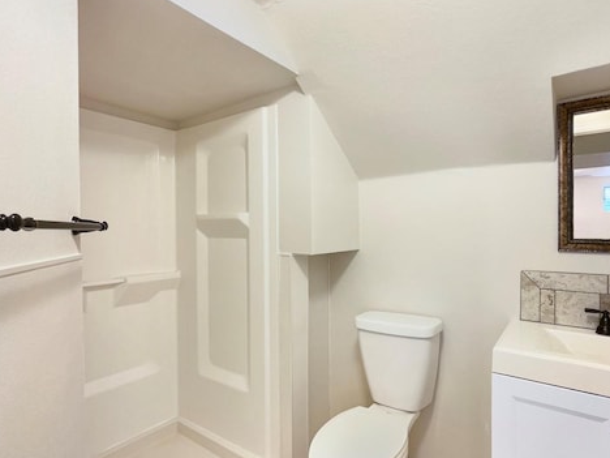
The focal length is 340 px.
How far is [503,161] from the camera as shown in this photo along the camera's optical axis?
1343 mm

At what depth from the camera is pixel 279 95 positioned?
5.40ft

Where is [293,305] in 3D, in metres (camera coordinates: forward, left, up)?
(1.62, 0.04, -0.37)

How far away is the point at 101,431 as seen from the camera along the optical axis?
1.85 m

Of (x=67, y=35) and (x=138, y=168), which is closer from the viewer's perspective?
(x=67, y=35)

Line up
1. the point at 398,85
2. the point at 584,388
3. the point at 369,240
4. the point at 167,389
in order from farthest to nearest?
the point at 167,389
the point at 369,240
the point at 398,85
the point at 584,388

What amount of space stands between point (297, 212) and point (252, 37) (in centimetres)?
71

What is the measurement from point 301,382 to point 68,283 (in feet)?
3.69

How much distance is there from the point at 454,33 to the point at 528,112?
411 mm

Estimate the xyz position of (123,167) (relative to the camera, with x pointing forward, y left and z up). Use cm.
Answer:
(198, 96, 33)

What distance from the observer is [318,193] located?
5.15ft

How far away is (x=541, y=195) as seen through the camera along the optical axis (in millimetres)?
1273

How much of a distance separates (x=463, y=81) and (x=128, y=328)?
2.06 metres

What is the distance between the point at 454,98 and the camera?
4.19 feet

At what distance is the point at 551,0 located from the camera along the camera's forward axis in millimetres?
936

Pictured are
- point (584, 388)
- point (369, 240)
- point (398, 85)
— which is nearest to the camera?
point (584, 388)

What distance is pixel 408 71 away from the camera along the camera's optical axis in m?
1.27

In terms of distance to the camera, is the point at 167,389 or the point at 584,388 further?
the point at 167,389

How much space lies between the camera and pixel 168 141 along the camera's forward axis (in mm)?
2146

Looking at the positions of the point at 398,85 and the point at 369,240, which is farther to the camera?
the point at 369,240

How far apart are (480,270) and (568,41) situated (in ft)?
2.95

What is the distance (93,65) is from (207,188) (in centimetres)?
73

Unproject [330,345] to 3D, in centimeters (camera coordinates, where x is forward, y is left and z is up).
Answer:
(188, -16, -66)
